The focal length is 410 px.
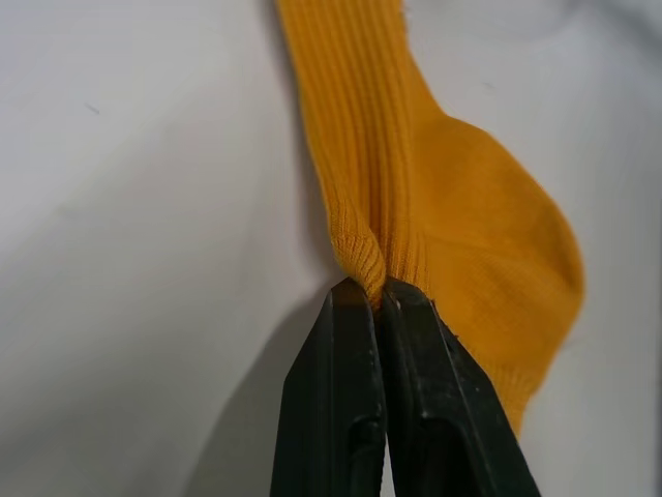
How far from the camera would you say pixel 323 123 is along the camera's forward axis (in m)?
0.10

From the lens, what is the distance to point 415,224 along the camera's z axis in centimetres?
10.2

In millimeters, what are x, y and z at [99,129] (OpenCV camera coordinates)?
(-54, -27, 95)

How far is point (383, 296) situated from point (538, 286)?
0.06 m

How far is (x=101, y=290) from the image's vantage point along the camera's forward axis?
82mm

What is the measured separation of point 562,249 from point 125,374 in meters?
0.12

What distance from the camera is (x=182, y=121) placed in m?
0.10

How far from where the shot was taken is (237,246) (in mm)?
95

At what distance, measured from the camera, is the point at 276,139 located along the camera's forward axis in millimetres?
107

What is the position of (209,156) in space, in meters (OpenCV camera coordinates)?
(-0.030, -0.022, 0.101)

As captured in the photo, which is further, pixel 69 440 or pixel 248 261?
pixel 248 261

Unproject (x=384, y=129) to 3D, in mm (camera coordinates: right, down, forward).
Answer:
(13, -30, 104)

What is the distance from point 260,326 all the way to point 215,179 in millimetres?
37

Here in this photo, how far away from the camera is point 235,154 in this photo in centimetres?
10.3

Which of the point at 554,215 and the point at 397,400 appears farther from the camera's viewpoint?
the point at 554,215

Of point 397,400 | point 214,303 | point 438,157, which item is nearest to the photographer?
point 397,400

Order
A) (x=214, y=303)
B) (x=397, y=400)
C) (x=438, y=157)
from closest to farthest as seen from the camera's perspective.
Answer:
(x=397, y=400)
(x=214, y=303)
(x=438, y=157)

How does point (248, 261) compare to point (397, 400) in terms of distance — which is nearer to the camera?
point (397, 400)

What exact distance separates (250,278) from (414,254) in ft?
0.13

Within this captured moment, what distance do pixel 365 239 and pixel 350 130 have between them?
0.03 meters

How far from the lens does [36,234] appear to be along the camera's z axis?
3.19 inches

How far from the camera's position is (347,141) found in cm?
10.4

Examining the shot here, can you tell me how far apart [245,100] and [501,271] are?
0.08 metres
